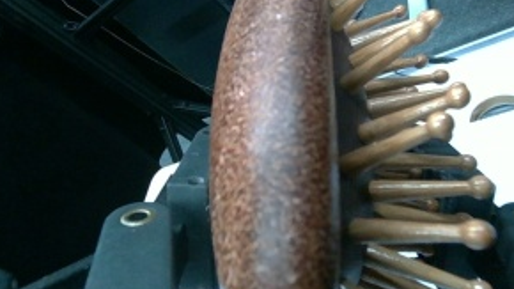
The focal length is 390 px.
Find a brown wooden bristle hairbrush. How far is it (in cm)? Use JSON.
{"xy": [325, 206], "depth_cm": 5.3}
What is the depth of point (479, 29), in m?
1.197
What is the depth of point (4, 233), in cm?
114.2
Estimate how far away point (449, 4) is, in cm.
133.1
